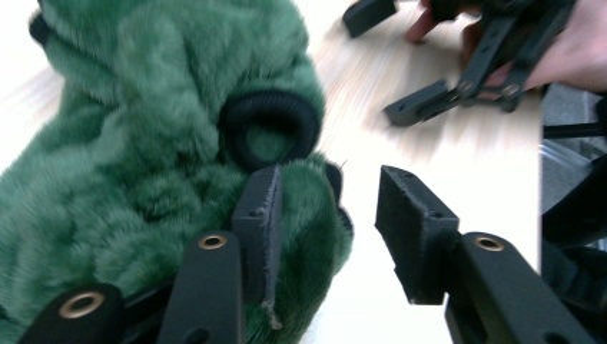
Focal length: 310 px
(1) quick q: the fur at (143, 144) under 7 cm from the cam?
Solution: No
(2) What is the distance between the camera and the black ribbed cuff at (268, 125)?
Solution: It's roughly 14.0 cm from the lens.
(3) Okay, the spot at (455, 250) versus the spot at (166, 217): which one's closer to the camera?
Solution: Pretty sure it's the spot at (455, 250).
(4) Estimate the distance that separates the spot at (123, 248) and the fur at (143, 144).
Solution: Around 4.4 cm, point to point.
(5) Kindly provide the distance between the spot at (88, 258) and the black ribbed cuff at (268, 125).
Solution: approx 8.3 cm
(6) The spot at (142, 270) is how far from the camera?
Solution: 8.7 cm or so.
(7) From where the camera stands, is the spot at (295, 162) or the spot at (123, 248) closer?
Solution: The spot at (123, 248).
